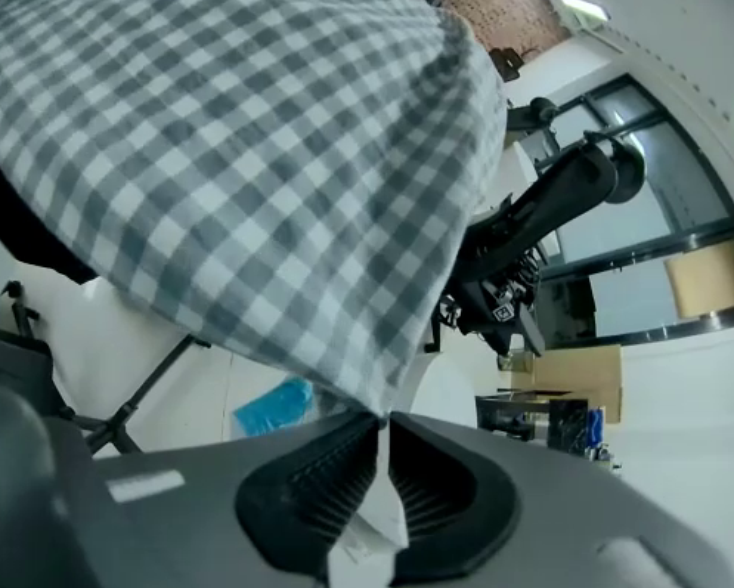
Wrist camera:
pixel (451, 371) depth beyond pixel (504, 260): 11 cm
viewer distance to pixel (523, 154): 217 cm
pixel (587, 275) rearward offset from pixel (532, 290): 90 cm
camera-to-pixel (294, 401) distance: 81 cm
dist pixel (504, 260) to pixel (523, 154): 272 cm
